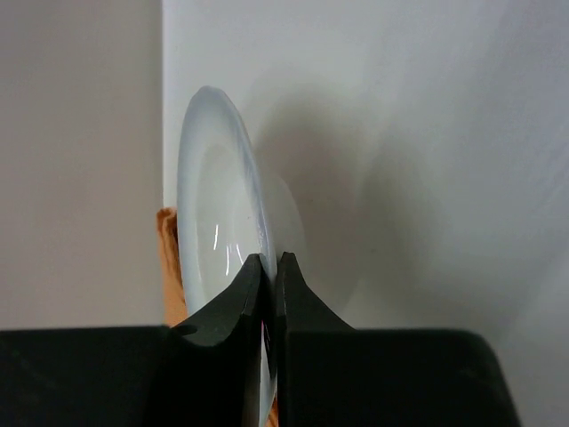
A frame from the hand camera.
Prompt: Which is the more faraway one, the plate or the surface at (x=56, y=34)? Answer in a sentence.
Response: Between the plate and the surface at (x=56, y=34), the object deeper in the scene is the surface at (x=56, y=34).

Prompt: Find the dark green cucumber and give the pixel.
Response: This image doesn't seem to have a dark green cucumber in it.

